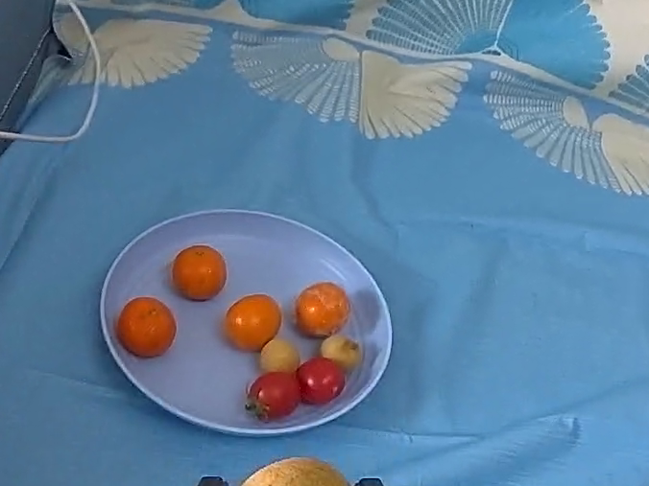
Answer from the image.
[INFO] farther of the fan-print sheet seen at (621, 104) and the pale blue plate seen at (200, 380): fan-print sheet
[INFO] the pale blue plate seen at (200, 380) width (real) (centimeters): 19.4
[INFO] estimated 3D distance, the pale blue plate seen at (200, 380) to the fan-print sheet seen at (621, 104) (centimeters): 59.7
